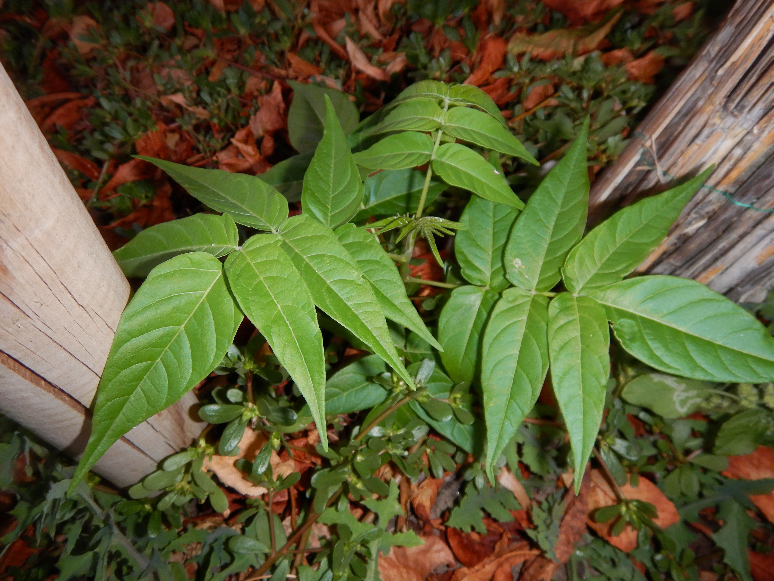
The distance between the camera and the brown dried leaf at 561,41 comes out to 39 cm.
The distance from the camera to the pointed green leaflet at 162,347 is 16 cm.
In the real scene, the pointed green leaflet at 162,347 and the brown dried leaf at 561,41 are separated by 37 cm, point to point.
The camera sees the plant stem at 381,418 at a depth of 25 cm.
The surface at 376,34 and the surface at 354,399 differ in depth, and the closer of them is the surface at 354,399.
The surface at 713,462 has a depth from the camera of 30 cm.
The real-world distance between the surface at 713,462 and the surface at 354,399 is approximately 22 cm.
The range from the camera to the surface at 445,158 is 21 cm.
